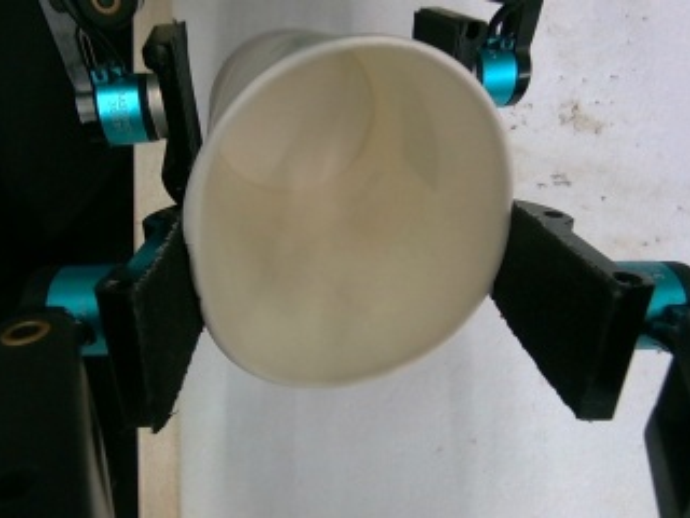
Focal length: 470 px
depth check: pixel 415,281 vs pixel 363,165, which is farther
Pixel 363,165
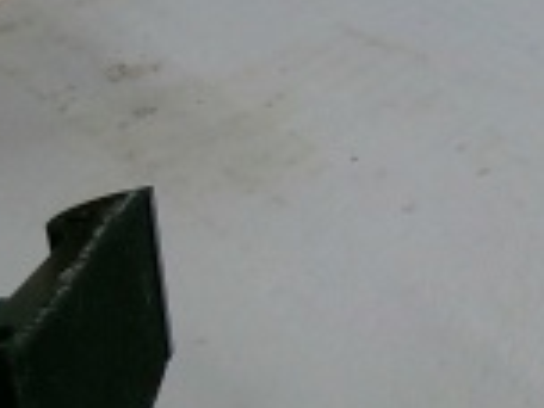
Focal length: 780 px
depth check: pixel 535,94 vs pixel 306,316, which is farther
Pixel 535,94
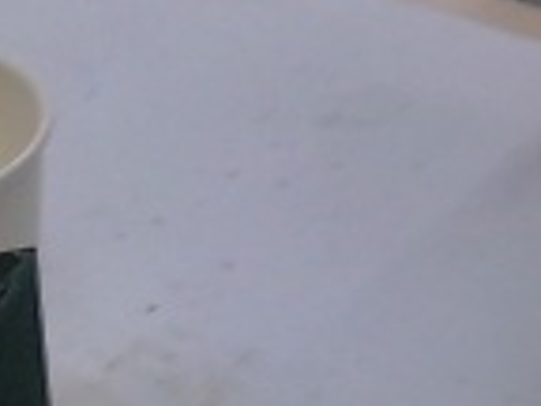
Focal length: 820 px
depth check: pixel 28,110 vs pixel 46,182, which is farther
Pixel 46,182
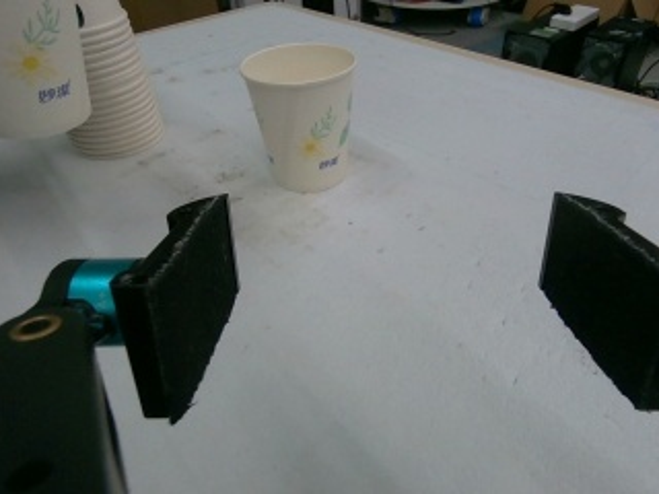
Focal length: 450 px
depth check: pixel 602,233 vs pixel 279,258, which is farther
Pixel 279,258
